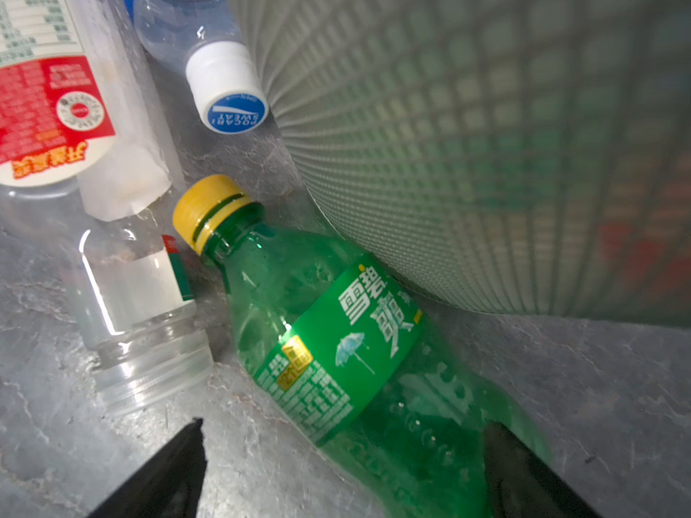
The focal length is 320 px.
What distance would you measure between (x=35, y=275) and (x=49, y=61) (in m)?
0.10

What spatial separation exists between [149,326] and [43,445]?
86 millimetres

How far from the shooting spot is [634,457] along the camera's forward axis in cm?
15.3

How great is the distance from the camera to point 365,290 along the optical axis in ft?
0.35

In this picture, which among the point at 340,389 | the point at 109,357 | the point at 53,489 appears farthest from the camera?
the point at 53,489

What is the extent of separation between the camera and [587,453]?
15.2 centimetres

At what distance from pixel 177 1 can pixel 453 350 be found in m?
0.18

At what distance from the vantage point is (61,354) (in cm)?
15.2

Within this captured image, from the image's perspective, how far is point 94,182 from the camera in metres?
0.11

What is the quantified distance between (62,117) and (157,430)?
12.6 centimetres

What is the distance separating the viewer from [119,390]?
0.379 ft

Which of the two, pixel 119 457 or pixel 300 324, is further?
pixel 119 457

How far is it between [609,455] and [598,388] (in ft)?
0.09

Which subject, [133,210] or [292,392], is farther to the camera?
[133,210]

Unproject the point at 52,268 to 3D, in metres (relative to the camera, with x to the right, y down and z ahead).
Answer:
(-0.147, 0.005, 0.158)

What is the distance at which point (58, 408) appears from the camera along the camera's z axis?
0.15 m

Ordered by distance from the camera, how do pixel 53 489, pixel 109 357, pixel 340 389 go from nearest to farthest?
pixel 340 389, pixel 109 357, pixel 53 489

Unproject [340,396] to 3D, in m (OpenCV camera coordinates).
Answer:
(-0.001, 0.039, 0.097)

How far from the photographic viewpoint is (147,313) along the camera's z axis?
12.5 centimetres

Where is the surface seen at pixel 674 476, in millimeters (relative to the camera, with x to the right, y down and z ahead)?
(153, 94, 152)

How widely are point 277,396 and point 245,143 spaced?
4.95 inches

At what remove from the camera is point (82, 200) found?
112 millimetres
